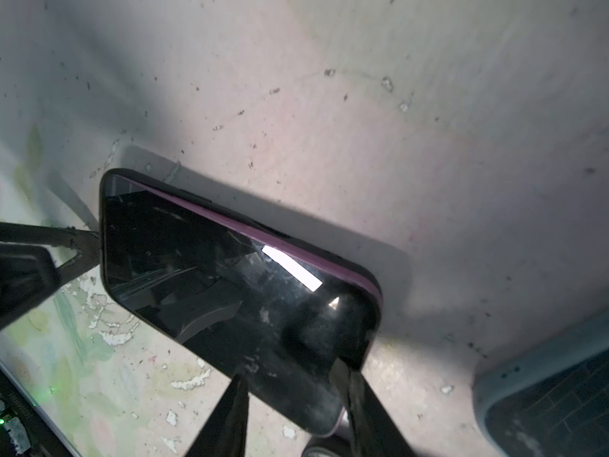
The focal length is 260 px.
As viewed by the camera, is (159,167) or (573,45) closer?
(573,45)

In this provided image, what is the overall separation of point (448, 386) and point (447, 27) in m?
0.118

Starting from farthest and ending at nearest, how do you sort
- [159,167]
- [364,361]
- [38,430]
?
1. [38,430]
2. [159,167]
3. [364,361]

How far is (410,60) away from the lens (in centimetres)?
8.8

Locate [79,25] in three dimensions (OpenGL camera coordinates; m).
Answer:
(-0.117, 0.098, -0.132)

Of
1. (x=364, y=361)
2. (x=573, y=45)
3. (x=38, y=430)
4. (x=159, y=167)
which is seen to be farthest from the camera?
(x=38, y=430)

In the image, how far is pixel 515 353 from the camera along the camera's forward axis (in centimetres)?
9.2

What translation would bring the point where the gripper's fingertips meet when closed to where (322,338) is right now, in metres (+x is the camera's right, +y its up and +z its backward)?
(0.013, 0.012, -0.011)

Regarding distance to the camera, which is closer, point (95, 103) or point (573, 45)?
point (573, 45)

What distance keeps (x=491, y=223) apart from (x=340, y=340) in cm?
6.5

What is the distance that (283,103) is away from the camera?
0.340ft

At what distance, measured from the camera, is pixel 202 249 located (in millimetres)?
115

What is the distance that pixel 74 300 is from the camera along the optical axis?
0.182m

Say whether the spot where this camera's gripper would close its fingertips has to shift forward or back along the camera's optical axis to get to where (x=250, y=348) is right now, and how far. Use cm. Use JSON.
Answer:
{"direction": "forward", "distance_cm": 2.6}

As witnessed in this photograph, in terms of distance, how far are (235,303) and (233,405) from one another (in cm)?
4.7

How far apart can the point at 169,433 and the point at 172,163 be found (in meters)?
0.174

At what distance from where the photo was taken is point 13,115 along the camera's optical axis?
0.544 ft

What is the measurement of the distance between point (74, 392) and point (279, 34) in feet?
0.984

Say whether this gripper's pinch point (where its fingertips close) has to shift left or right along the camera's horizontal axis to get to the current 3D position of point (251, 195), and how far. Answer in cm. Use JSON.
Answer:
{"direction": "left", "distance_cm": 1.9}

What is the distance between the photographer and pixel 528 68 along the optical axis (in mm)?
79

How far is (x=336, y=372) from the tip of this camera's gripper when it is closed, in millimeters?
20

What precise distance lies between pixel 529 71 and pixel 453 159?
2.8 centimetres

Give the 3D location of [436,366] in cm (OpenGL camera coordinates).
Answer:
(5.2, -5.1, -10.2)

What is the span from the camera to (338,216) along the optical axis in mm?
104

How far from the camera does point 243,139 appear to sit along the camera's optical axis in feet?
0.367

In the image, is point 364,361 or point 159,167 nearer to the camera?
point 364,361

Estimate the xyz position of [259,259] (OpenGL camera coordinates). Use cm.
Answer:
(-1.9, -1.3, -10.6)
